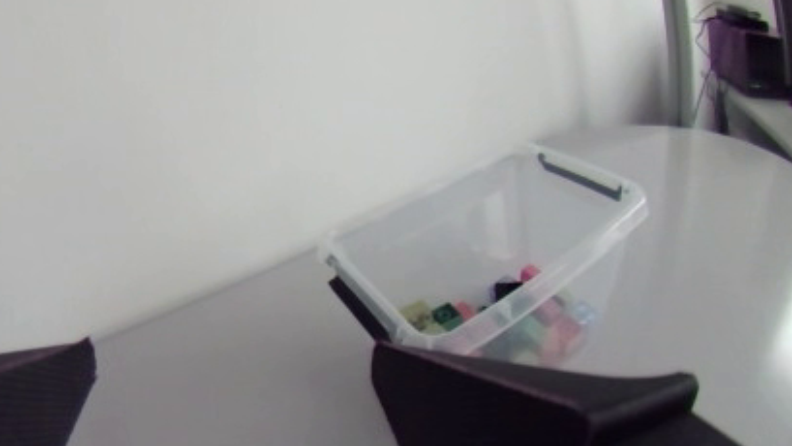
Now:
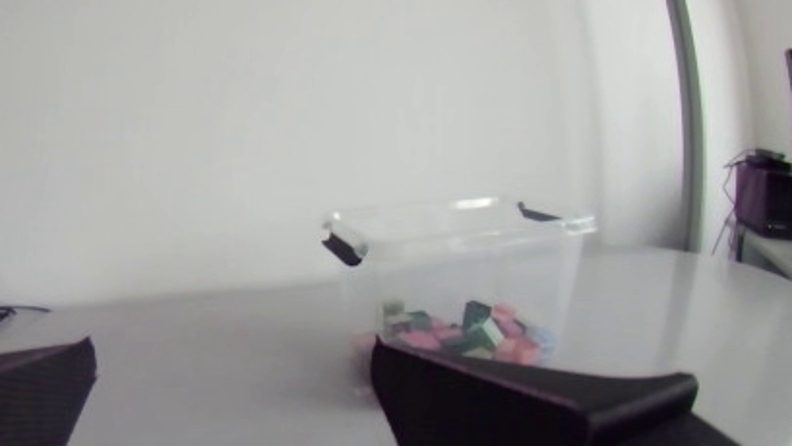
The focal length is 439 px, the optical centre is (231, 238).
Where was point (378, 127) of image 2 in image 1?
[336, 60]
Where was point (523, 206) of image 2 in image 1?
[545, 159]
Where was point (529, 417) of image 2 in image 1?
on the gripper
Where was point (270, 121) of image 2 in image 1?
[206, 90]
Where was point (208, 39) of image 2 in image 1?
[101, 14]
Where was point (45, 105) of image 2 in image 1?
out of view
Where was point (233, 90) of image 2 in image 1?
[151, 66]
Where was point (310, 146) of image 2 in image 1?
[262, 106]
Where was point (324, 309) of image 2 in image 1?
[328, 297]
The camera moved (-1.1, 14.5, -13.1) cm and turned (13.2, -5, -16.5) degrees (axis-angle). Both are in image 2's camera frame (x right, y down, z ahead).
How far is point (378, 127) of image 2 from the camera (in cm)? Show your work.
In image 1: (336, 60)
Lens distortion: too large to triangulate
Depth by eye ≈ 77.0 cm
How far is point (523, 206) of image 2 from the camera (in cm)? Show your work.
In image 1: (545, 159)
Lens distortion: too large to triangulate
Depth by eye ≈ 48.0 cm
